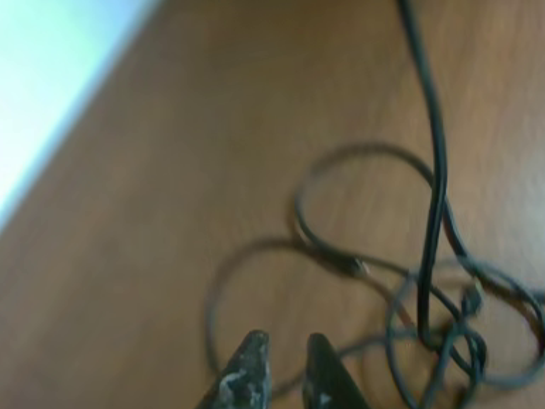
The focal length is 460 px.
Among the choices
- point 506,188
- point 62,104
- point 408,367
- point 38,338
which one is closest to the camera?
point 408,367

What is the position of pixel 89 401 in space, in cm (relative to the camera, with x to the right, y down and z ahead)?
(-15.7, 17.0, 40.6)

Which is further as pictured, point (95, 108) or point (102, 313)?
point (95, 108)

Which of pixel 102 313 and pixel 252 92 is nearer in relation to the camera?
pixel 102 313

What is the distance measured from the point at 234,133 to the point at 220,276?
170 millimetres

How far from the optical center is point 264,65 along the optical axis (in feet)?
1.833

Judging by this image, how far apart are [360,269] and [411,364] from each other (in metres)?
0.086

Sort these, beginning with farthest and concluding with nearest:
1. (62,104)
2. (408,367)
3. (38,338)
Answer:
(62,104)
(38,338)
(408,367)

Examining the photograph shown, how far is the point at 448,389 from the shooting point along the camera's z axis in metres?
0.324

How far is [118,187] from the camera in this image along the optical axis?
52.8 centimetres

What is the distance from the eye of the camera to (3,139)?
0.548 metres

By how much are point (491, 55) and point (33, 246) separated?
1.756 feet

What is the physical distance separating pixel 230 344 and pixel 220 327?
1.8cm

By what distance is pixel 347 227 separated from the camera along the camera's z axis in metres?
0.413

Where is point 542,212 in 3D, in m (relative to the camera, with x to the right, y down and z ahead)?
(0.221, 0.007, 0.364)

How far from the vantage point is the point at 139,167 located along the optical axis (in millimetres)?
534

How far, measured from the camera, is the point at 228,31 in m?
0.616

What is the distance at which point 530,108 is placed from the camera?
41.7 cm

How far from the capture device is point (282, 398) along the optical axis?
35.6cm

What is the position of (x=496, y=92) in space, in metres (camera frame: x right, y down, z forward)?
(0.220, -0.110, 0.437)

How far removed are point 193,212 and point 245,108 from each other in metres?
0.141

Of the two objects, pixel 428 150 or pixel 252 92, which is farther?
pixel 252 92

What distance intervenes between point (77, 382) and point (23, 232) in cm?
20.6
